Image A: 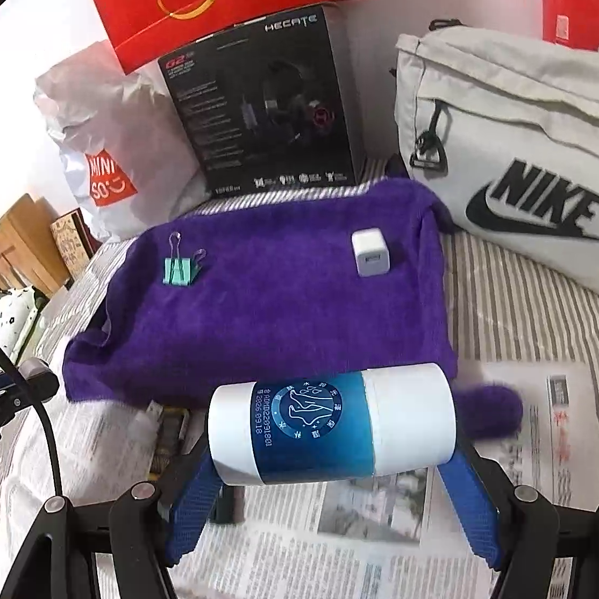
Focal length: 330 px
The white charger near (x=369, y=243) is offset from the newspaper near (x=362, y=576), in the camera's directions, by 1 cm right, 21 cm up and 11 cm forward.
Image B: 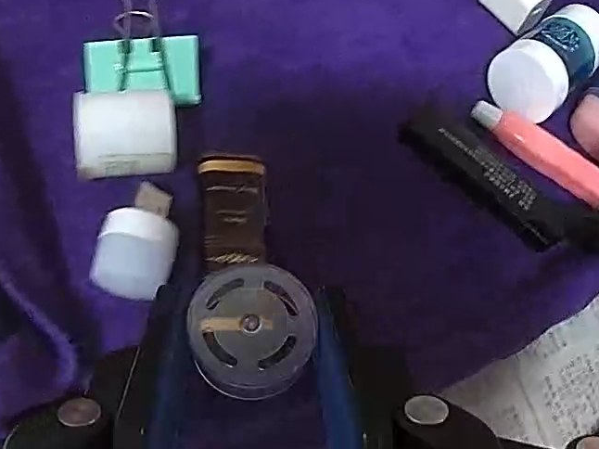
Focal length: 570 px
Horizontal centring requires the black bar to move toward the left.
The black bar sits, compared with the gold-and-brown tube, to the right in the photo.
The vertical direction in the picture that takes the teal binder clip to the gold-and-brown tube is down.
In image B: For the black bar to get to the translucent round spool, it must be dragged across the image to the left.
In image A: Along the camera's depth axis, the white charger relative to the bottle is farther.
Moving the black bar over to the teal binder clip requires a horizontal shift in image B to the left.
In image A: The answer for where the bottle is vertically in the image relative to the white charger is down.
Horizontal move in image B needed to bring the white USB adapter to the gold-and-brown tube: right.
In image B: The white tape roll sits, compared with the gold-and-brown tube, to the left in the photo.
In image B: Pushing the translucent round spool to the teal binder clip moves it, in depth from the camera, farther
